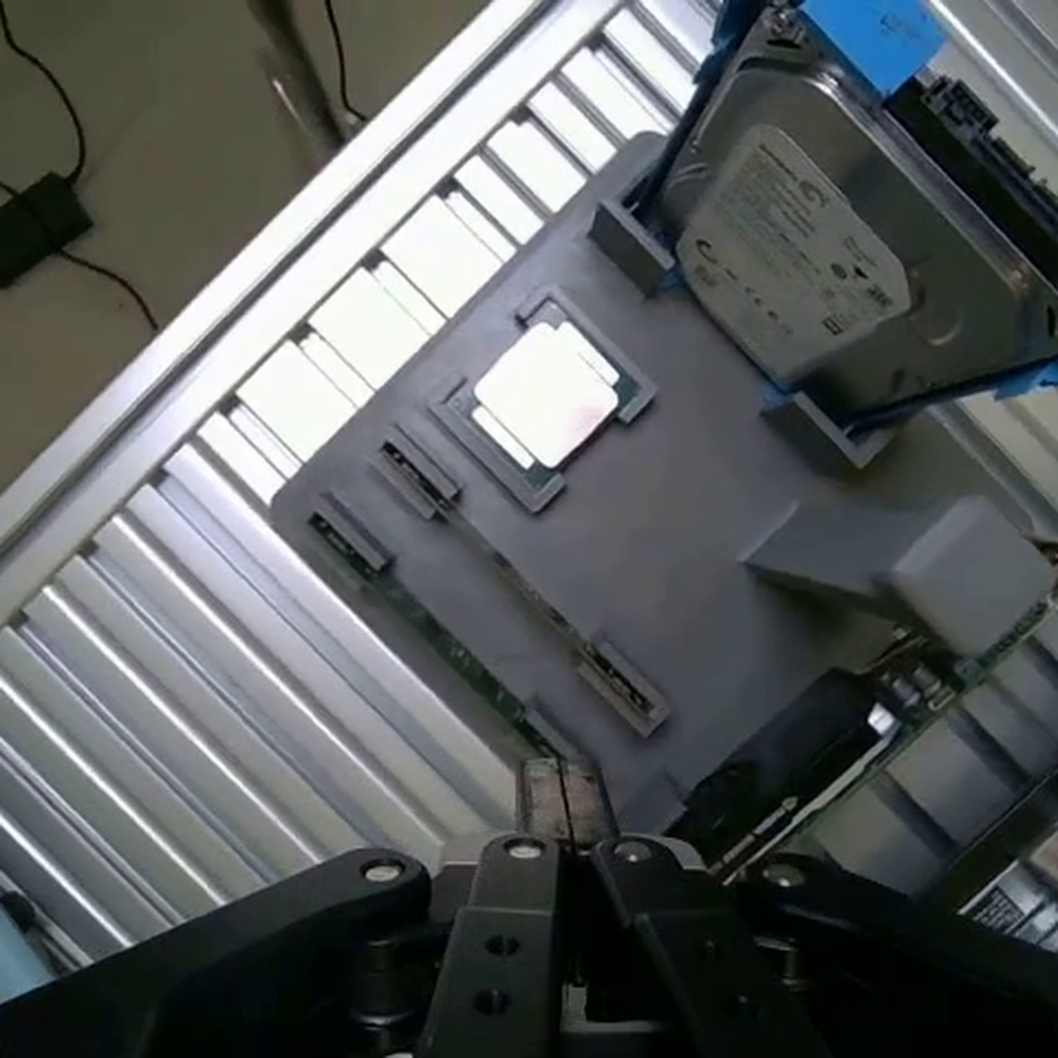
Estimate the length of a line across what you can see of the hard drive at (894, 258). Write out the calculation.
Physical size ≈ 9.7 cm
Edge pixels: (722, 86), (1005, 369)
Size in the image = sqrt((1005 - 722)^2 + (369 - 86)^2) = 400 px
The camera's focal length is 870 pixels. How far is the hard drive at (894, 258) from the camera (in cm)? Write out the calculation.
Distance from the camera = focal length * physical size / size in the image = 870 * 9.7 / 400 = 21.1 cm
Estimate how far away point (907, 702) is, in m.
0.266
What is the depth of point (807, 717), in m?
0.286
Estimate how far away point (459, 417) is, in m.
0.320
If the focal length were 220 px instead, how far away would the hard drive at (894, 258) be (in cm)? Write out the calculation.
Distance from the camera = focal length * physical size / size in the image = 220 * 9.7 / 400 = 5.3 cm
